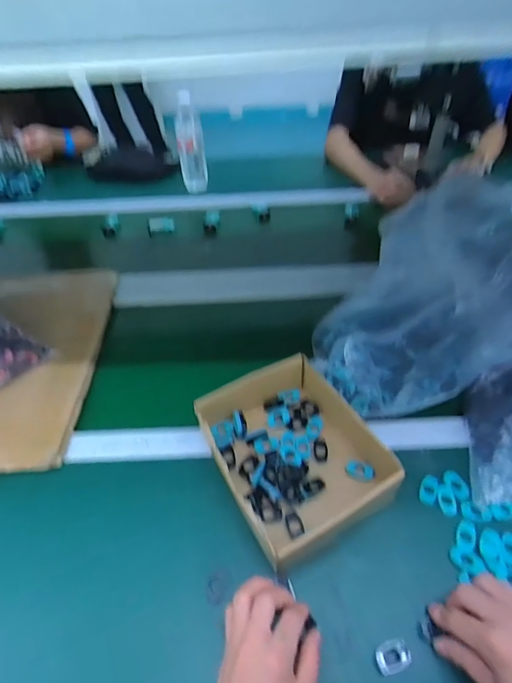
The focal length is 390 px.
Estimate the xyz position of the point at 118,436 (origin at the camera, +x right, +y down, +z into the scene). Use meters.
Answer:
(-0.196, 0.135, 0.557)

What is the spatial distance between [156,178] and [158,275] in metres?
0.344

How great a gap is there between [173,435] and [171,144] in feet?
2.821

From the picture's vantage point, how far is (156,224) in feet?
3.214

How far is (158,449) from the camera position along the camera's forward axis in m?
0.546

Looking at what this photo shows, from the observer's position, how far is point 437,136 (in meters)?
0.952

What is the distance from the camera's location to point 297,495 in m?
0.471

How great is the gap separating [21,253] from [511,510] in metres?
1.225

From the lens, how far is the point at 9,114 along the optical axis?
117.2 cm

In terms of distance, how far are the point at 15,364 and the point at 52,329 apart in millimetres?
90

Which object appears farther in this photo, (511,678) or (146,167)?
(146,167)

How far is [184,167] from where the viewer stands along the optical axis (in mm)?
1107

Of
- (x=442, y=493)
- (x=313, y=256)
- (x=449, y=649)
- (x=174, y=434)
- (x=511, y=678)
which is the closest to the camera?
(x=511, y=678)

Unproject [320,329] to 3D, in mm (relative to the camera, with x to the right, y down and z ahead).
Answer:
(102, -19, 622)

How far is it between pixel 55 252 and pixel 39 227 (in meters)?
0.088

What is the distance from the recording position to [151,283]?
3.509ft

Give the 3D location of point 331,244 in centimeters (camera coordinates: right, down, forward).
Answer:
(19.3, -24.7, 99.4)

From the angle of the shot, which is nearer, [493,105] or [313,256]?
[313,256]

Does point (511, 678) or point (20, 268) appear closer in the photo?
point (511, 678)

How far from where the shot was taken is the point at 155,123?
3.438 ft

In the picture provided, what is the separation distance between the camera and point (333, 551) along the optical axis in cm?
43.5

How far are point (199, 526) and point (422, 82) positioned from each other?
1173 mm

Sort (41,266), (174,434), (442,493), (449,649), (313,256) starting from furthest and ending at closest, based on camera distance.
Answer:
(41,266), (313,256), (174,434), (442,493), (449,649)
